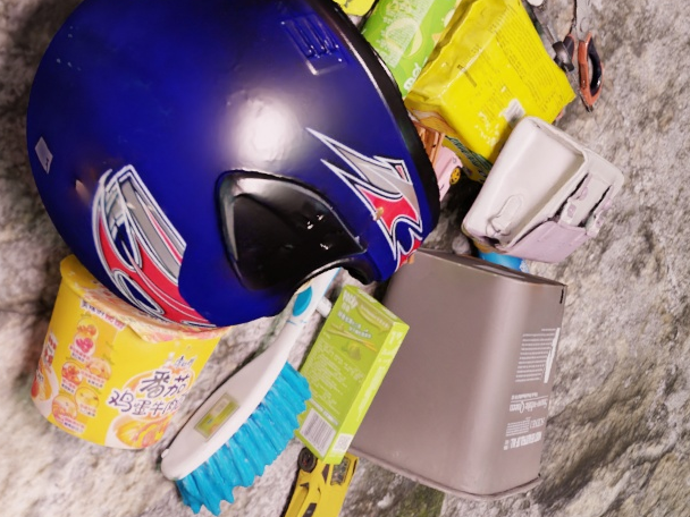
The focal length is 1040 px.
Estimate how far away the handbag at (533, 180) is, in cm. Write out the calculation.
Opposite edges: (554, 126), (485, 251)
Real size across the line of sight ≈ 15.5 cm
Apparent size = sqrt((554 - 485)^2 + (251 - 126)^2) = 143 px
Distance from the camera = focal length * real size / apparent size = 1040 * 15.5 / 143 = 112.7 cm
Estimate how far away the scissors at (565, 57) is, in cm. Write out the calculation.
Opposite edges: (535, 10), (589, 111)
Real size across the line of sight ≈ 12.9 cm
Apparent size = sqrt((589 - 535)^2 + (111 - 10)^2) = 115 px
Distance from the camera = focal length * real size / apparent size = 1040 * 12.9 / 115 = 116.7 cm
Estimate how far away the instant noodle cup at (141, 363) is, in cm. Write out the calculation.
Opposite edges: (60, 264), (221, 339)
Real size across the line of sight ≈ 13.8 cm
Apparent size = sqrt((221 - 60)^2 + (339 - 264)^2) = 178 px
Distance from the camera = focal length * real size / apparent size = 1040 * 13.8 / 178 = 80.6 cm
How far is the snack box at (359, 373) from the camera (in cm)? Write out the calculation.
Opposite edges: (380, 302), (306, 446)
Real size across the line of sight ≈ 16.0 cm
Apparent size = sqrt((380 - 306)^2 + (446 - 302)^2) = 162 px
Distance from the camera = focal length * real size / apparent size = 1040 * 16.0 / 162 = 102.7 cm
